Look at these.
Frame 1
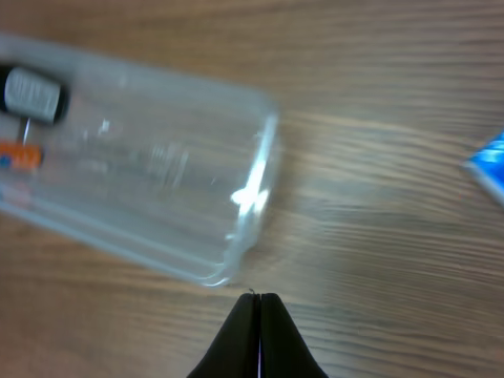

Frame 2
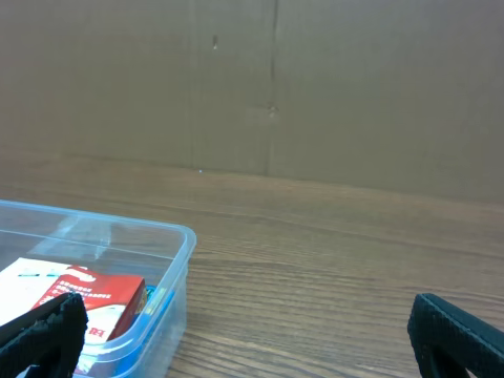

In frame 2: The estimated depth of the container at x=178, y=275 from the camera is 0.240 m.
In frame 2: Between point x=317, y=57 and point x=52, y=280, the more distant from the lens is point x=317, y=57.
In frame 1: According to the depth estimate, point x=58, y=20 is 0.386 m from the camera.
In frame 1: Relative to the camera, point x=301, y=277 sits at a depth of 0.302 m.
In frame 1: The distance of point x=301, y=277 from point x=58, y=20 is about 0.389 m.
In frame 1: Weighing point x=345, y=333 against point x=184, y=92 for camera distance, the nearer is point x=345, y=333.
